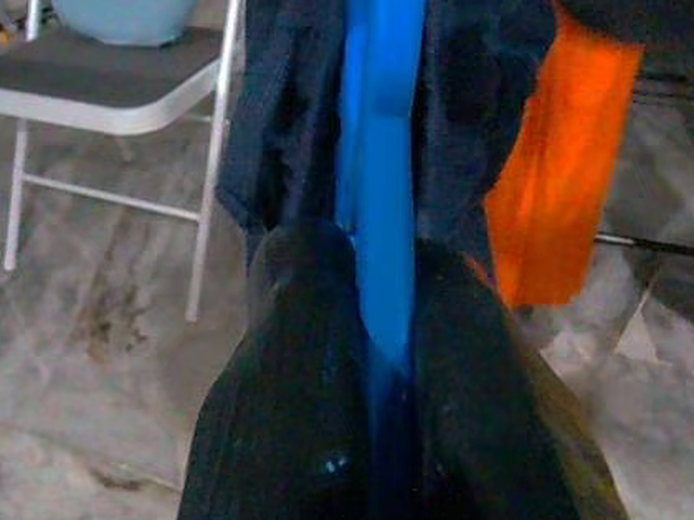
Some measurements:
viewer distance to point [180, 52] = 105.9 cm
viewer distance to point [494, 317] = 7.3 cm
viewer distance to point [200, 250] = 110.0 cm
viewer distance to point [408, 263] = 7.5 cm
